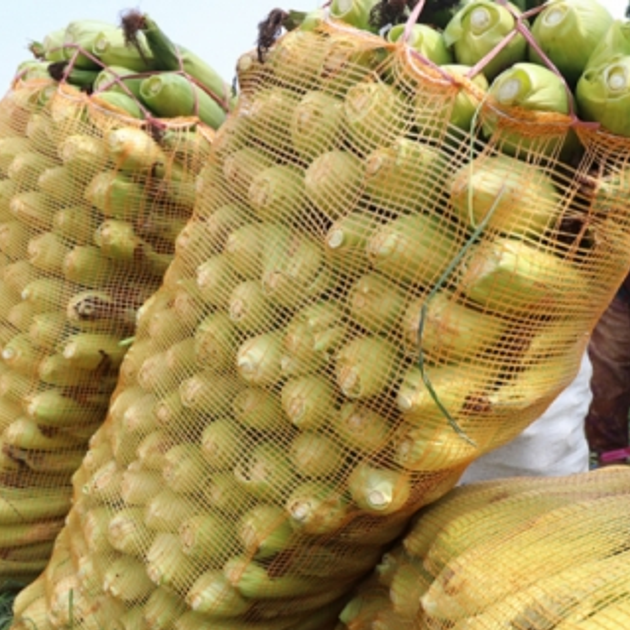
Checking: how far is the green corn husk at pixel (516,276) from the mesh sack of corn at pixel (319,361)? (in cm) 27.4 cm or so.
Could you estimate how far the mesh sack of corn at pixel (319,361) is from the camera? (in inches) 47.1 in.
